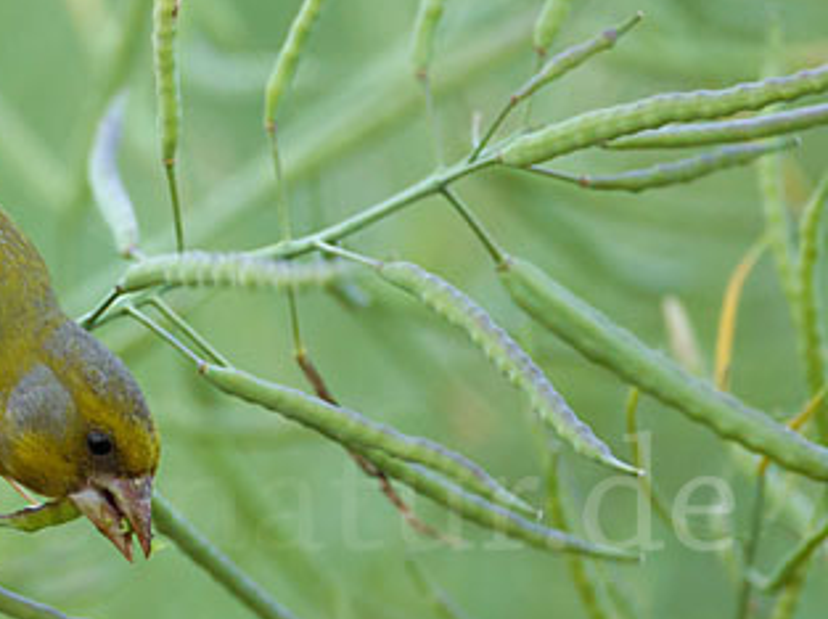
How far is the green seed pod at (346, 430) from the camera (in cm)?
421.3
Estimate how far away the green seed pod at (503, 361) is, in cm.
420.2
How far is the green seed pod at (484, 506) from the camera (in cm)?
422.3
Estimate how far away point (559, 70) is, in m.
4.222
